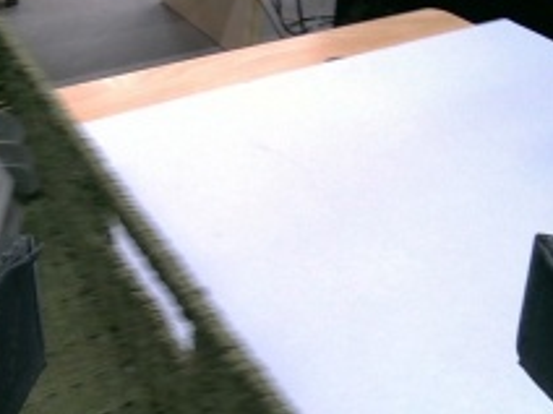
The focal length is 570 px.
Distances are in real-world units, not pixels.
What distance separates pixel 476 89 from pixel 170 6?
1.791 meters

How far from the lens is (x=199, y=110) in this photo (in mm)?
480

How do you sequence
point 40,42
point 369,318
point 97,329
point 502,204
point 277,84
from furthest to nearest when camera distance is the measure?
point 40,42, point 277,84, point 502,204, point 369,318, point 97,329

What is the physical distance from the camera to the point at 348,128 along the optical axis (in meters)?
0.492

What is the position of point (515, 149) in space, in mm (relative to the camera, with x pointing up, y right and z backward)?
(48, 201, -504)

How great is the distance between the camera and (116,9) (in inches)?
81.40

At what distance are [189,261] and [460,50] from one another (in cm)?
45.1

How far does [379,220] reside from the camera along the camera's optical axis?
40.3 centimetres

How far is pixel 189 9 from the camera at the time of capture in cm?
204.7

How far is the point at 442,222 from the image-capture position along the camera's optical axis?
1.349 feet

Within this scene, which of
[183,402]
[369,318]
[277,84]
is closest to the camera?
[183,402]

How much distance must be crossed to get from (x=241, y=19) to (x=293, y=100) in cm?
142.5

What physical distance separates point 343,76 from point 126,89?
209 millimetres

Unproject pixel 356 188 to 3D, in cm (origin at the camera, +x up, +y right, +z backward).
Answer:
(1.3, 5.8, -42.7)

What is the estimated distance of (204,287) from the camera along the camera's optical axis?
329mm

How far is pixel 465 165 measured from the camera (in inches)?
18.66

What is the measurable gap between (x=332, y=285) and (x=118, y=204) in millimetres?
178

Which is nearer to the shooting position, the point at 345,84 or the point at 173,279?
the point at 173,279

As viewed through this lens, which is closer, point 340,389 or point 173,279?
point 173,279

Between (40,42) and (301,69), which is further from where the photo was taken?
(40,42)

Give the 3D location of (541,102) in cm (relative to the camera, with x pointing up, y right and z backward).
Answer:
(10.1, 25.4, -57.7)

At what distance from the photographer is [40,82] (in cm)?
25.8

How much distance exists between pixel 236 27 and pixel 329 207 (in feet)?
5.203
